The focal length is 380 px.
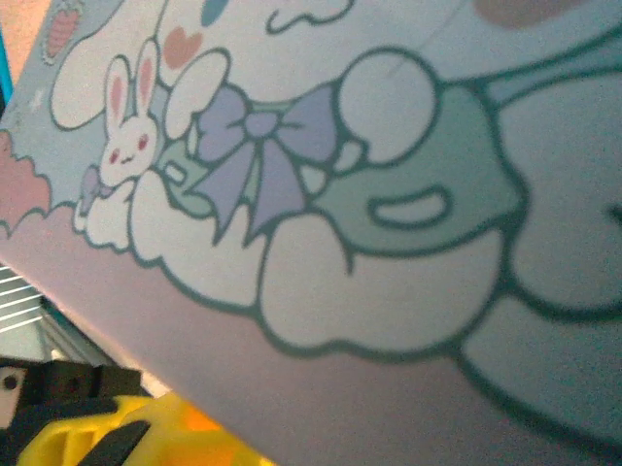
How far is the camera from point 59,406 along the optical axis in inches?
5.35

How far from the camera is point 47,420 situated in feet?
0.44

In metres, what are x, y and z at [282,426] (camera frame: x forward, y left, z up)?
(0.054, 0.004, -0.028)

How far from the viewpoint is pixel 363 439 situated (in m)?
0.05

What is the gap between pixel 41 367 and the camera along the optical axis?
6.61 inches

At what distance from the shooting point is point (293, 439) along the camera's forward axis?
5.3cm

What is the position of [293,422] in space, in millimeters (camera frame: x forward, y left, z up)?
(53, 3, -27)

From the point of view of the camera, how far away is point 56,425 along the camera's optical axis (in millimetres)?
129

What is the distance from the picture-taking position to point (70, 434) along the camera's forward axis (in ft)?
0.41

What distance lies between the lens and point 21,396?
5.87 inches

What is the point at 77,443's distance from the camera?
12.3 centimetres
